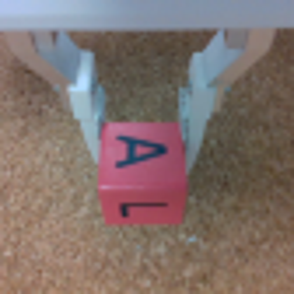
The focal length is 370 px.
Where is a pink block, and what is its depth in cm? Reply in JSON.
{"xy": [141, 180], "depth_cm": 15.6}
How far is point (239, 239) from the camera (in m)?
0.195
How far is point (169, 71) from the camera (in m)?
0.243
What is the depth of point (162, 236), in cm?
20.0
